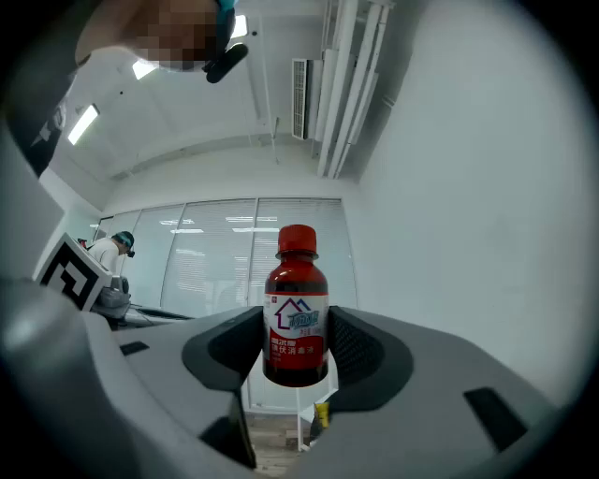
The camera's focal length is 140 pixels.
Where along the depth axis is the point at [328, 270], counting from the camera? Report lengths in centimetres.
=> 141.8 centimetres
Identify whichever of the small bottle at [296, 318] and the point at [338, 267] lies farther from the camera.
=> the point at [338, 267]
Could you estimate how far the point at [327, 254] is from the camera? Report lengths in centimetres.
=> 148.4 centimetres
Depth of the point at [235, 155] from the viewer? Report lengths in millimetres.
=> 2080 millimetres
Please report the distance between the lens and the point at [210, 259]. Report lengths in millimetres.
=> 1424 millimetres
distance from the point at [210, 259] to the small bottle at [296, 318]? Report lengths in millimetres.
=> 1679 millimetres
